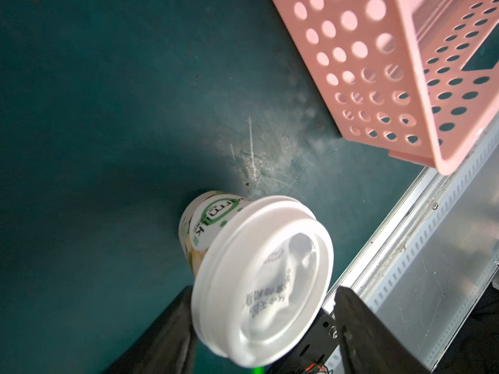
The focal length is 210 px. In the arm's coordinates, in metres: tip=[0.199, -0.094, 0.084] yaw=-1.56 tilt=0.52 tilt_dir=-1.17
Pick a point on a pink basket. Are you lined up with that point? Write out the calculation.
Pink basket: at (386, 53)
Where the gripper would land: (222, 226)
Offset right in the image ≈ 0.063 m
Offset up in the image ≈ 0.101 m
Image right, in the arm's axes = (cos(yaw), sin(yaw)) = (cos(-1.56), sin(-1.56)) = (0.011, -1.000)
Image up, in the arm's axes = (-sin(yaw), cos(yaw)) = (1.000, 0.011)
Move = offset right * image right + offset up * image up = 0.063 * (0.011, -1.000) + 0.101 * (1.000, 0.011) = (0.102, -0.062) m
Goal = tip + move = (0.199, -0.094) + (0.102, -0.062) = (0.301, -0.156) m
Distance to move = sqrt(0.102^2 + (-0.062)^2) = 0.119 m
Lined up (within 0.02 m)? 0.119 >= 0.02, so no
